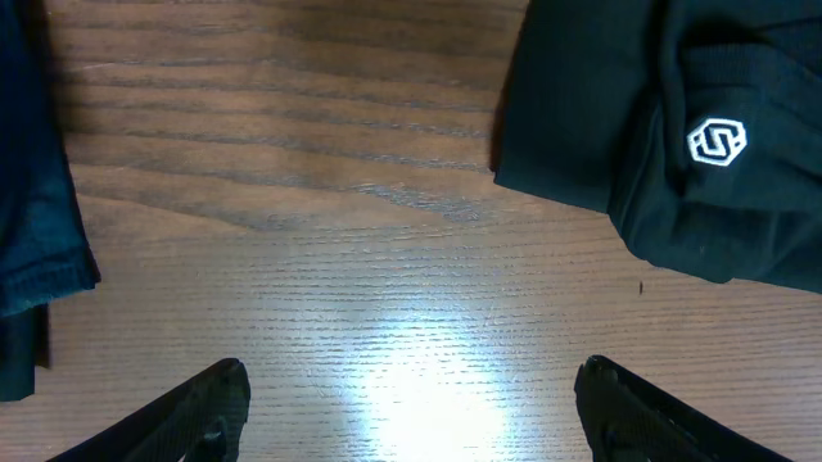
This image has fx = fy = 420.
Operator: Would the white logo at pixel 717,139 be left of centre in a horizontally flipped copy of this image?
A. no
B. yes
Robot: B.
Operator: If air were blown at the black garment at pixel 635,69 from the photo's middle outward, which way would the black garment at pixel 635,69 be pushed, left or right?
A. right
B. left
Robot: A.
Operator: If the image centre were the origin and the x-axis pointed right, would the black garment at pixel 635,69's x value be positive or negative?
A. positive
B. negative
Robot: A.
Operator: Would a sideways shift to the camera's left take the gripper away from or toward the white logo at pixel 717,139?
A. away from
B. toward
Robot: A.
